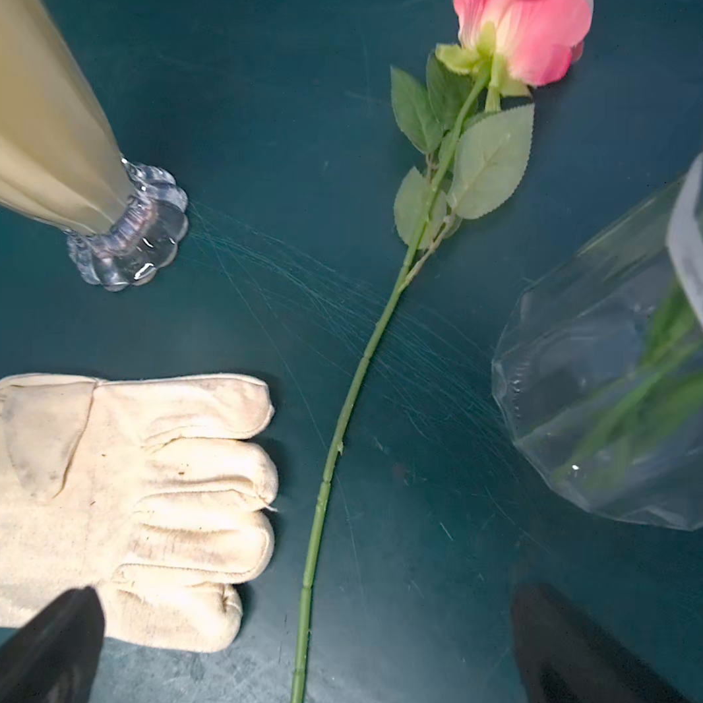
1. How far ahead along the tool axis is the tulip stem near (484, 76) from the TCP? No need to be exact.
25 cm
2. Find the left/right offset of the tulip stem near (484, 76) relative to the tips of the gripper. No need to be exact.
right: 11 cm
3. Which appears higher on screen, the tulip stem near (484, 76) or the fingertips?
the tulip stem near (484, 76)
